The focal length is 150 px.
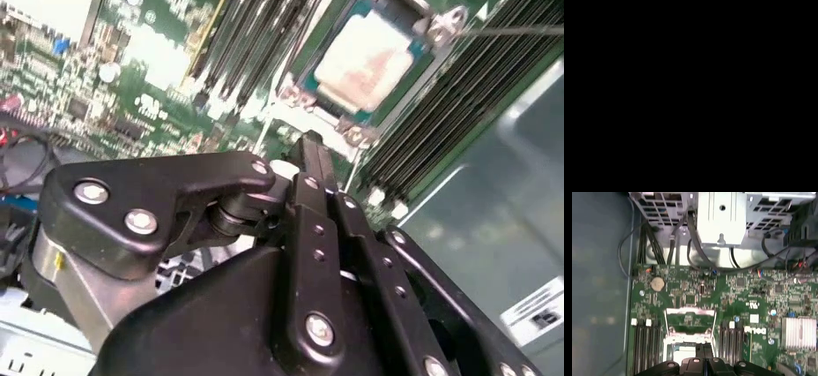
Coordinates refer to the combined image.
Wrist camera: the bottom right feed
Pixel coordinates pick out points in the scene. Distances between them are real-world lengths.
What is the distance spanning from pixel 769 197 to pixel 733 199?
4.1cm

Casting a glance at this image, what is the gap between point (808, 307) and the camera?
22.6 cm

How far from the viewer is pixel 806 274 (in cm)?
22.7

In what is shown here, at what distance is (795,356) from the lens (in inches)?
8.75

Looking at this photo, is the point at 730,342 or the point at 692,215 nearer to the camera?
the point at 692,215

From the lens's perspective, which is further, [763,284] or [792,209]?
[763,284]

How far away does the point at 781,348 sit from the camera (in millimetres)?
223

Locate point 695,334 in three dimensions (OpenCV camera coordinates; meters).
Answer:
(0.002, 0.069, 0.218)

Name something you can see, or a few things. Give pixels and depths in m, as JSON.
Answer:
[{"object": "cpu cover", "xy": [690, 338], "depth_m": 0.216}, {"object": "green motherboard", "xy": [740, 288], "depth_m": 0.228}]

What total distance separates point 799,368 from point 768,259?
0.549 feet

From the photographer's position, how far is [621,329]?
206 millimetres

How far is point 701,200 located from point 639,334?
7.57 inches

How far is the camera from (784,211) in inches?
7.08

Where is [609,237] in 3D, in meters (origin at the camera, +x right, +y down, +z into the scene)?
(-0.092, -0.053, 0.164)

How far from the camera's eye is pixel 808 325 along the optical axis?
0.714 ft

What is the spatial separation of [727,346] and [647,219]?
21.8cm

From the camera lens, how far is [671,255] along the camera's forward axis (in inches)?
9.54

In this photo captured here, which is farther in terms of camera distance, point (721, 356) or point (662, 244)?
point (662, 244)
